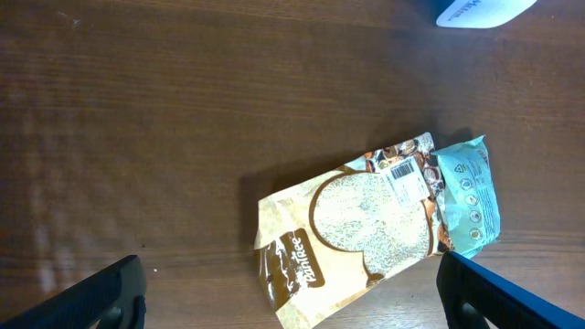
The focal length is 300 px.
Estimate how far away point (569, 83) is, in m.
0.380
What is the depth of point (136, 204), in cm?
30.5
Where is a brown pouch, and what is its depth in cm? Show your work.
Position in the image: (350, 225)
Edges: (259, 275), (443, 194)
Apparent span = sqrt((443 - 259)^2 + (275 - 194)^2) = 201 px
True span ≈ 22.3 cm
Distance = focal length * true span / apparent span = 300 * 22.3 / 201 = 33.3 cm
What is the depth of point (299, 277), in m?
0.314
